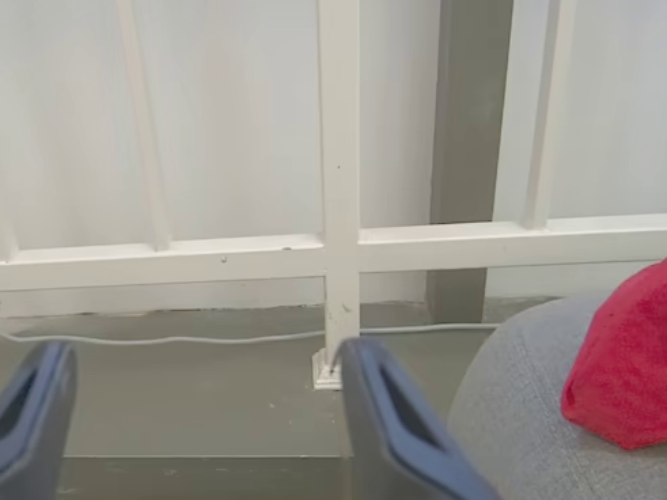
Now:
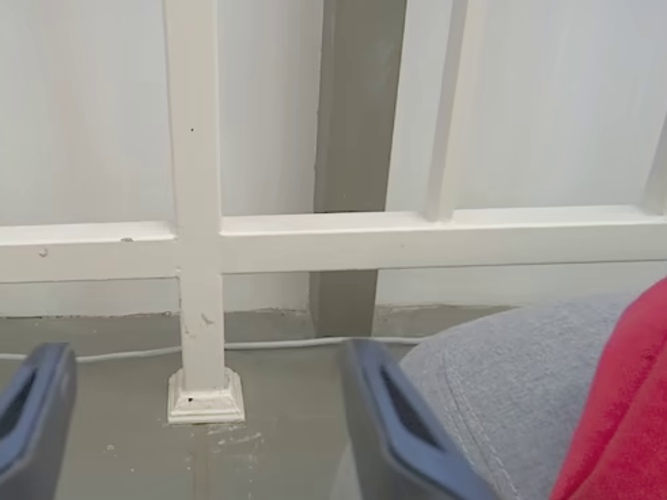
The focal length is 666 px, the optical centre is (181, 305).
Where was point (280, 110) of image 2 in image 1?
[400, 137]
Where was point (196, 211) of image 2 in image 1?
[340, 226]
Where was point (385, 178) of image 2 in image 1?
[491, 192]
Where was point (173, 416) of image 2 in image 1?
[317, 384]
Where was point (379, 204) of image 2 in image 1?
[487, 214]
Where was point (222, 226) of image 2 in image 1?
[359, 236]
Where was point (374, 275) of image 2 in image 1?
[483, 272]
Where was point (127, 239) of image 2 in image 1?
[286, 248]
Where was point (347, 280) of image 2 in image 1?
[459, 277]
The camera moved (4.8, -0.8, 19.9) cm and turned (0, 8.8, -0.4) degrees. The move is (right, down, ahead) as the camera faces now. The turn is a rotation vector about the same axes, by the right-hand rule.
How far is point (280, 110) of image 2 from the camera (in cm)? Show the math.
Match in image 1: (400, 137)
Lens distortion: small
Without the rotation = (400, 137) rotated by (0, -8.8, 0.4) degrees = (292, 144)
Parallax in y = 144 - 110 = 34 px
Pixels from centre = 144 - 305 = -161 px
Depth = (focal length × move down - pixels from centre × move ahead) / parallax = (666 × (-0.8) - (-161) × 19.9) / 34 = (-532.8 - (-3203.9)) / 34 = 2671.1 / 34 = 78.6 cm
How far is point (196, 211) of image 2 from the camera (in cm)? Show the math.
Match in image 1: (340, 226)
Lens distortion: small
Without the rotation = (340, 226) rotated by (0, -8.8, 0.4) degrees = (235, 229)
Parallax in x = 235 - 196 = 39 px
Pixels from centre = 235 - 181 = 54 px
Depth = (focal length × move right - pixels from centre × move ahead) / parallax = (666 × 4.8 - 54 × 19.9) / 39 = (3196.8 - 1074.6) / 39 = 2122.2 / 39 = 54.4 cm
